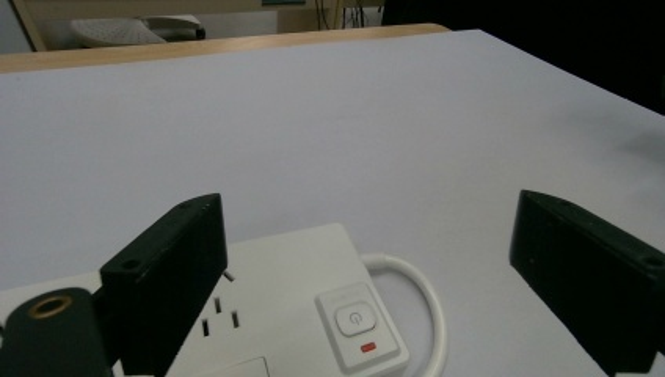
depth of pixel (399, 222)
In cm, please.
23.8 cm.
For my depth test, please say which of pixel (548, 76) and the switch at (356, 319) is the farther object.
Pixel (548, 76).
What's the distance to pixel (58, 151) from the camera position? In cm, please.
24.4 cm.
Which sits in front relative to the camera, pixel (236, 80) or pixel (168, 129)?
Pixel (168, 129).
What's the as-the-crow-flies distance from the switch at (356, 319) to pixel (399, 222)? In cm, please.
9.8 cm.
